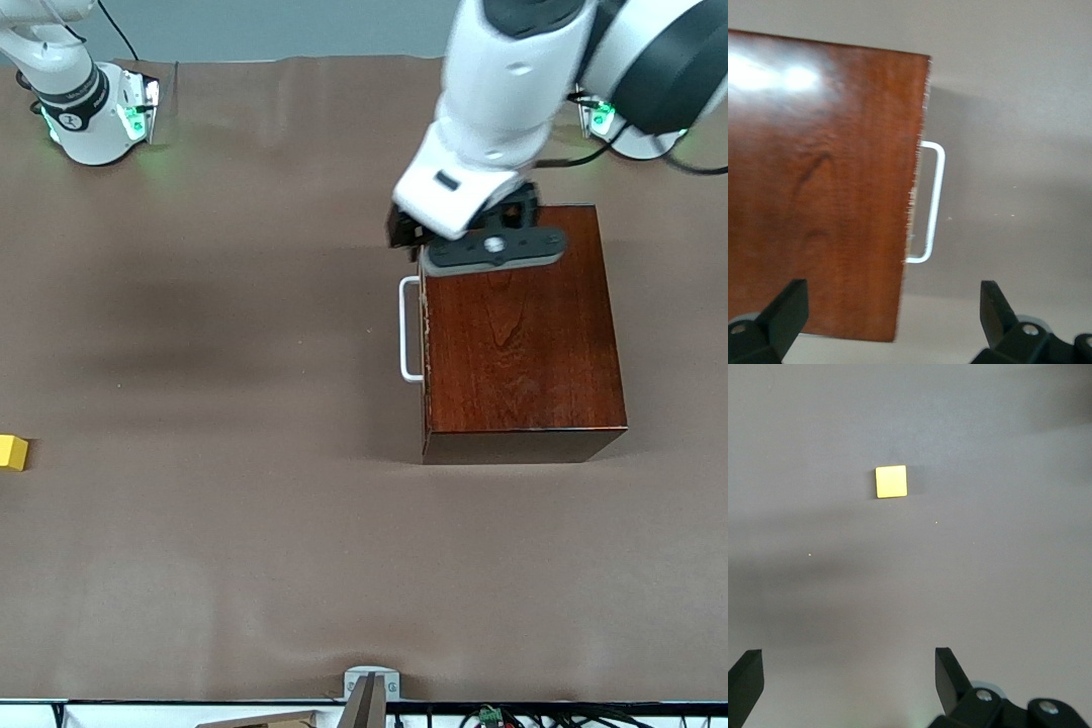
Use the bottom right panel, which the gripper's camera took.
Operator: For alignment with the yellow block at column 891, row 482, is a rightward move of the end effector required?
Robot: yes
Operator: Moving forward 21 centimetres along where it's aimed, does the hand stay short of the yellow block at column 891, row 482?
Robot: yes
